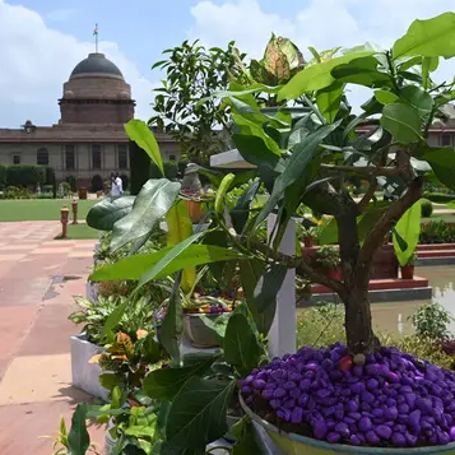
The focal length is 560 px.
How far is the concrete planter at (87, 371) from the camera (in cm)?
316.4
